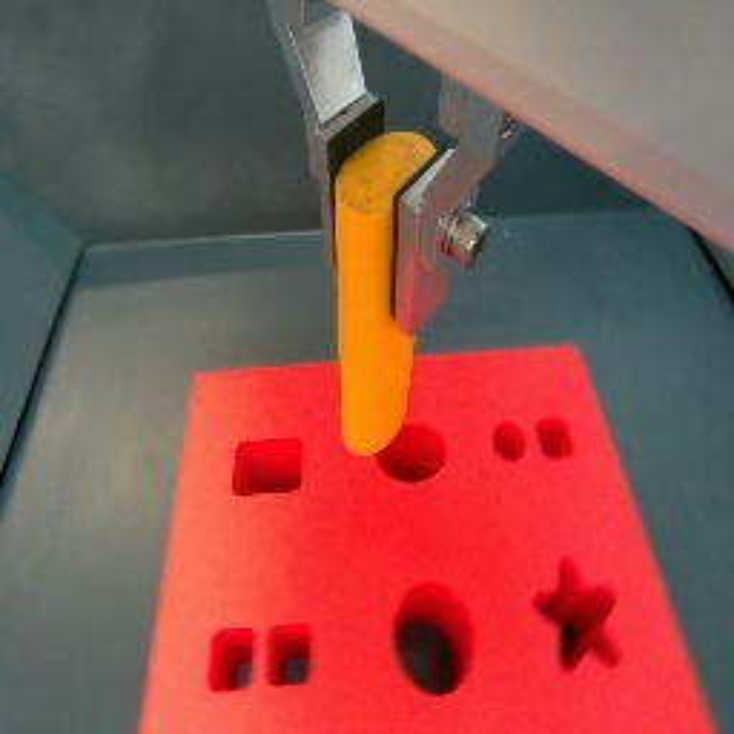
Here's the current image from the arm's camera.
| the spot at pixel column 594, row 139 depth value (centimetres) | 6.4 |
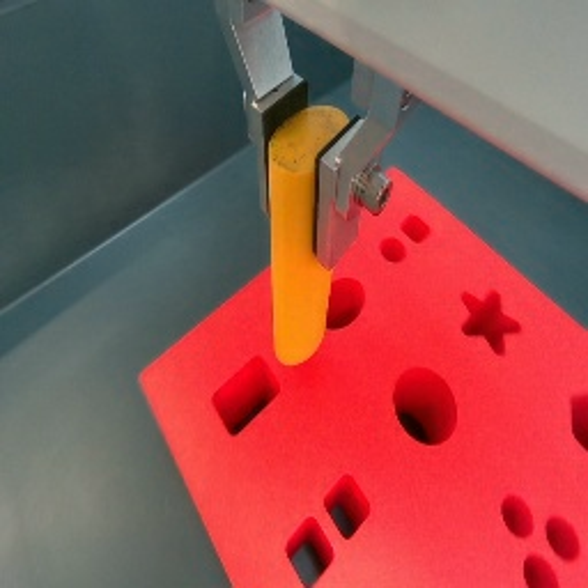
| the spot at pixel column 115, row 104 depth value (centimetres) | 29.3 |
